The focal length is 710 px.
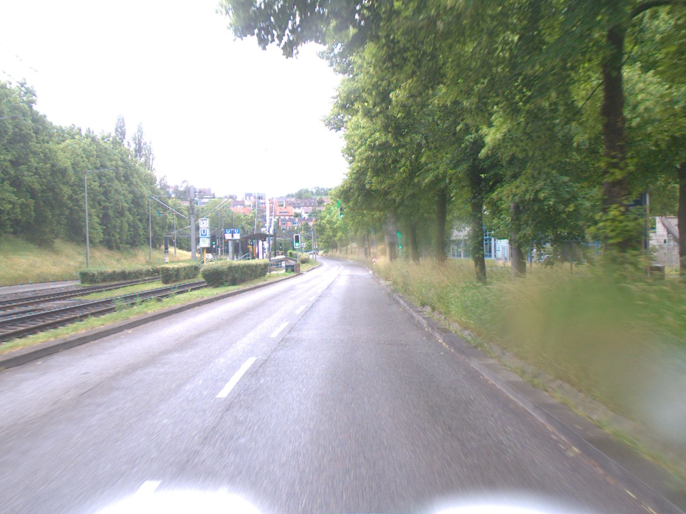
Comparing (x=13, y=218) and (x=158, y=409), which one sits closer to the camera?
(x=158, y=409)

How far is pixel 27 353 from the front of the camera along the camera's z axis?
34.8ft

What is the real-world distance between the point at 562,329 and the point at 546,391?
887 millimetres

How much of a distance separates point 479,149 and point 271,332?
7.20 m

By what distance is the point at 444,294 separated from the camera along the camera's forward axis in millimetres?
16772

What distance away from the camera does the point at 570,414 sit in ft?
21.3

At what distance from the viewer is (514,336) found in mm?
9855

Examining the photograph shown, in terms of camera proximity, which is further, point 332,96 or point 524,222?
point 332,96

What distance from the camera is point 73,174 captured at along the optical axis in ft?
246

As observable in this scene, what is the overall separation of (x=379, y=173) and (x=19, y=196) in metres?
52.8

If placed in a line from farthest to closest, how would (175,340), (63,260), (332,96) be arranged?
(63,260) → (332,96) → (175,340)

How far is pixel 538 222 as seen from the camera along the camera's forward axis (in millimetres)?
16257

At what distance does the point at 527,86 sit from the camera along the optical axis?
36.6 feet

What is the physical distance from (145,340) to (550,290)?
26.9 feet

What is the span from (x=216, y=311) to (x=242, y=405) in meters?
13.7

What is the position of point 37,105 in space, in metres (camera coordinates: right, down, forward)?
(-30.48, -14.39, 70.46)

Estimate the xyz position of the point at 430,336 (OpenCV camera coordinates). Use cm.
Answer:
(180, 156, 1451)

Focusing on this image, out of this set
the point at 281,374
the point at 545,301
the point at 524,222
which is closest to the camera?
the point at 545,301

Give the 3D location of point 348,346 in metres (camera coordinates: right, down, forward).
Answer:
(0.10, 1.53, 12.64)

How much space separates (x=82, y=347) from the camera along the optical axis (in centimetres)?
1233

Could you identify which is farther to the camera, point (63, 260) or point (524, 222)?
point (63, 260)

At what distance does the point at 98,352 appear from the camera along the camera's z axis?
11.9 meters

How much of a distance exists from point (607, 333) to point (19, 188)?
67524 mm
